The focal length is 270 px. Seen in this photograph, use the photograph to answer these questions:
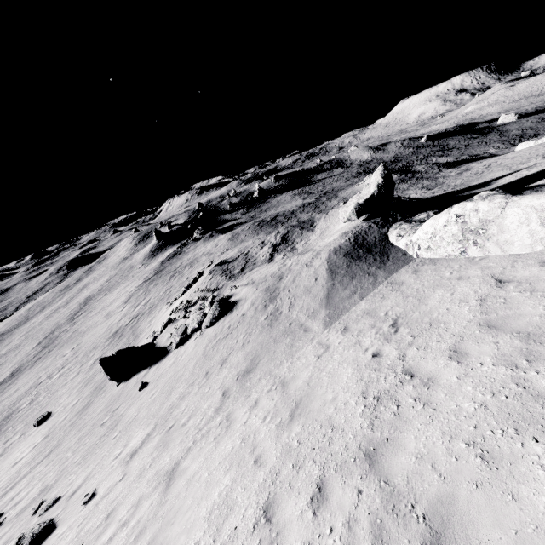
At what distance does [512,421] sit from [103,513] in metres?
10.9

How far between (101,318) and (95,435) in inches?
1389

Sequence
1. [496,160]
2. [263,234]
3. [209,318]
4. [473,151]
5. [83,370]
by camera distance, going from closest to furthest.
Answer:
[209,318] < [83,370] < [496,160] < [263,234] < [473,151]

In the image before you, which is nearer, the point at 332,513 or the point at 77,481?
the point at 332,513

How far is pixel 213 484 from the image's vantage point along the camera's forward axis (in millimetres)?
6590

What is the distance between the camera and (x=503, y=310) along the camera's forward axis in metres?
6.59

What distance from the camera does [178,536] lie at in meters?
5.81

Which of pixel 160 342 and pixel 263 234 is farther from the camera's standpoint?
pixel 263 234

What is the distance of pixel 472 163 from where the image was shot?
129ft

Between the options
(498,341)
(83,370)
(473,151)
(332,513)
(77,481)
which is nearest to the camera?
(332,513)

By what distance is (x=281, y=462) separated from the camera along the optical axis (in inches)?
238

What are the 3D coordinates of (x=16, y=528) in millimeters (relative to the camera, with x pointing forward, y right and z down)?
(10586, -9941, 9941)

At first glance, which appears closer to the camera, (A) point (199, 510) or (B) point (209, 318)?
(A) point (199, 510)

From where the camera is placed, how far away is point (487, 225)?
9.42 m

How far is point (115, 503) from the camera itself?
27.4ft

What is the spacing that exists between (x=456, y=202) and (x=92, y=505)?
77.5 feet

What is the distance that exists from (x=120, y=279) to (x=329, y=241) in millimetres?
60738

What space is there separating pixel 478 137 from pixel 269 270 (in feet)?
301

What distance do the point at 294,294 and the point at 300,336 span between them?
3.37 metres

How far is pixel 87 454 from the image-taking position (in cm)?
1297

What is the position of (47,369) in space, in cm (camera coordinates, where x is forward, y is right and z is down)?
(3634, -3004, 1289)

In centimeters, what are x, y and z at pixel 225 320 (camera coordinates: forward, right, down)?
(1650, -286, 291)

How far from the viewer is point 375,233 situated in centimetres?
1586
